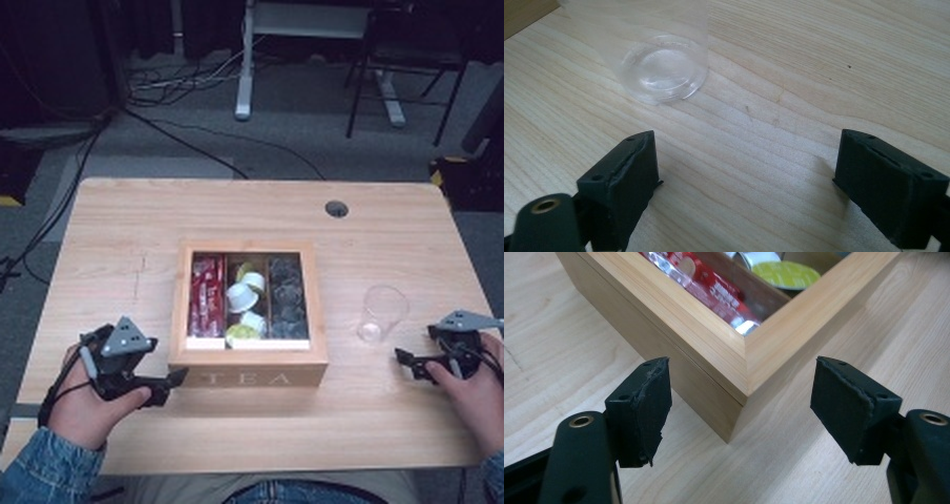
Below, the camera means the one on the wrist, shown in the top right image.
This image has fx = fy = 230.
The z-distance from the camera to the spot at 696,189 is 99 mm.
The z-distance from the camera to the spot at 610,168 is 61 mm.
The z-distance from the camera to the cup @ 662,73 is 115 mm.
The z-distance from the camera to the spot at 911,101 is 122 mm.
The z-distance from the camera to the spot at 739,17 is 156 mm.
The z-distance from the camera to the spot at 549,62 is 136 mm.
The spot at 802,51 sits 140 mm from the camera.
